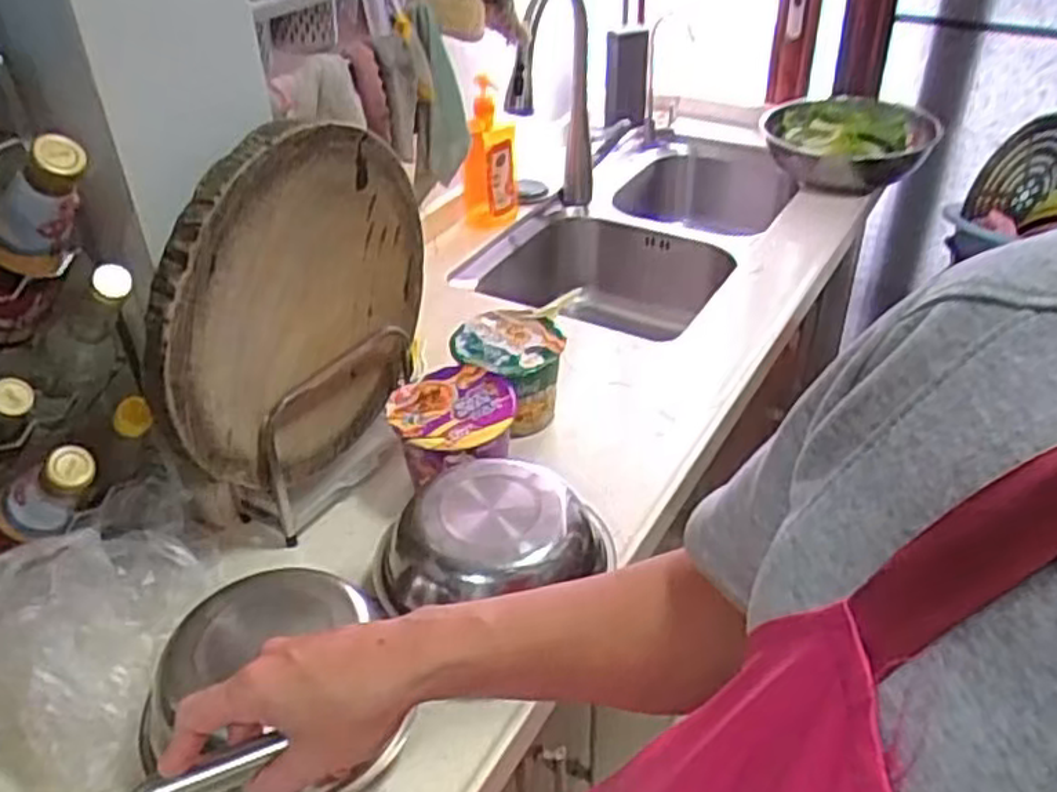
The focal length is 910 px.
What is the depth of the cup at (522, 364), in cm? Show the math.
Opposite edges: (513, 310), (513, 437)
Actual span ~ 15.9 cm
Span in the image = 437 - 310 = 127 px
Depth = focal length * actual span / span in the image = 910 * 15.9 / 127 = 113.9 cm
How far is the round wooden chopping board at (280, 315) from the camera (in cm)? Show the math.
Opposite edges: (292, 124), (294, 483)
Actual span ~ 36.7 cm
Span in the image = sqrt((294 - 292)**2 + (483 - 124)**2) = 359 px
Depth = focal length * actual span / span in the image = 910 * 36.7 / 359 = 93.0 cm
